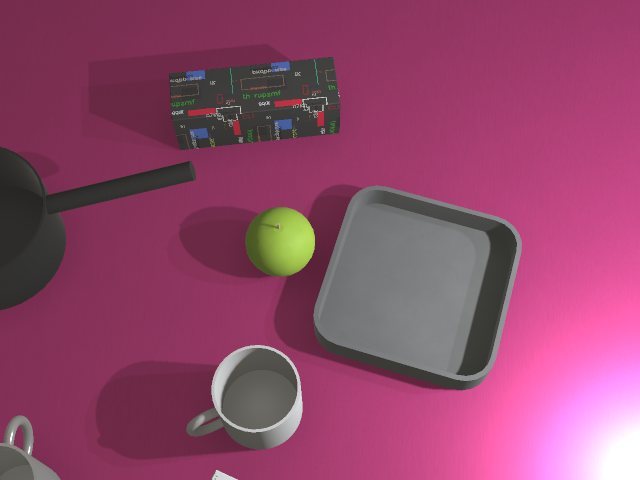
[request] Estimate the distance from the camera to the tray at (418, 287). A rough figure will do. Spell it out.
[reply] One hundred four centimetres
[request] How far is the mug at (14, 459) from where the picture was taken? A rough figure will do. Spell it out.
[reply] Ninety-three centimetres
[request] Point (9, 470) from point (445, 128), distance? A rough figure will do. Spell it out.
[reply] Sixty-five centimetres
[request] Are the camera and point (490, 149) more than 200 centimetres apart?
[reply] No
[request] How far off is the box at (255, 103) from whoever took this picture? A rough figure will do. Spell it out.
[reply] One hundred seven centimetres
